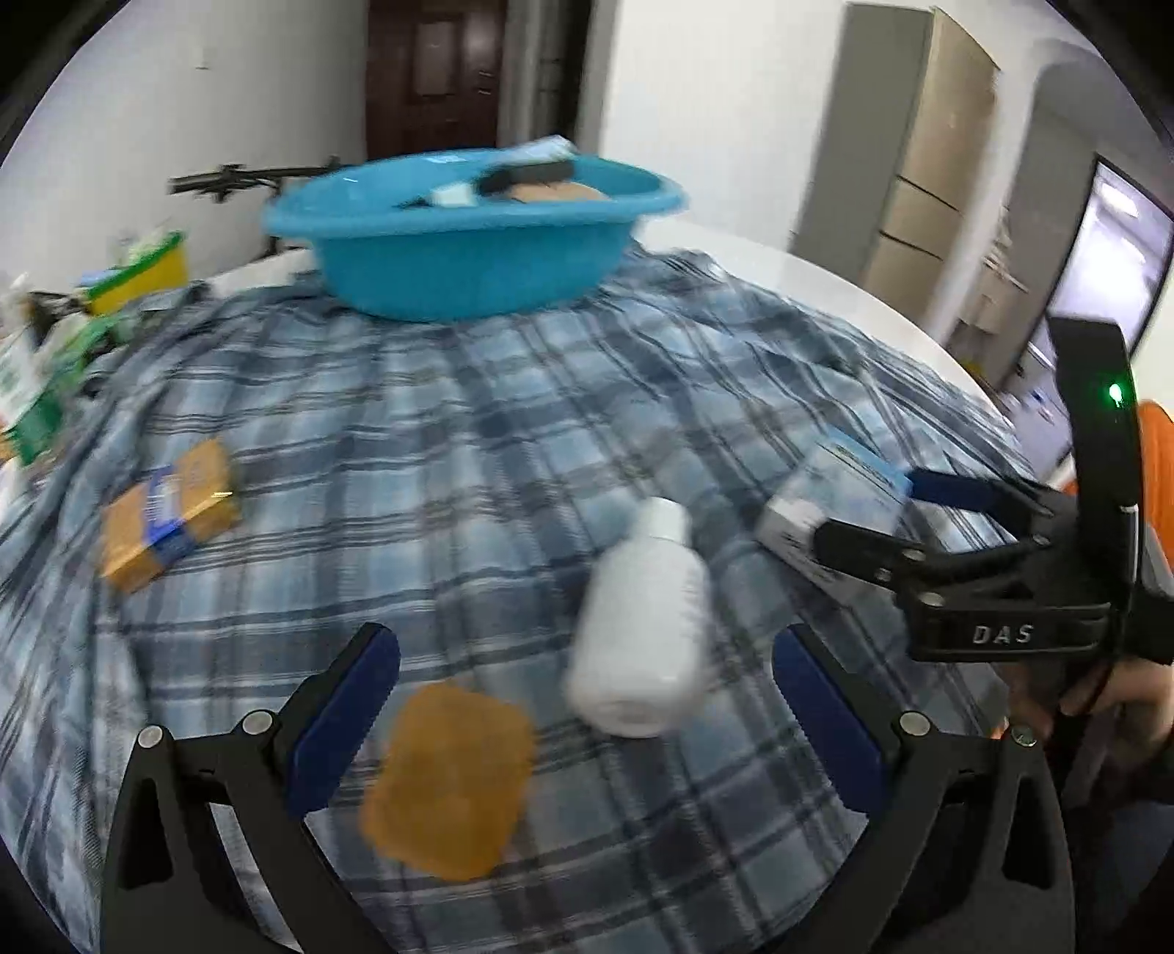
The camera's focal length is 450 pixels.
Input: Is the white bottle under 0.08 metres wide? (yes/no)
Output: yes
Input: In this image, would the flat orange rounded soap-like bar be right or left of the white bottle?
Output: left
Input: Relative to the white bottle, is the flat orange rounded soap-like bar up or down in the image?
Output: down
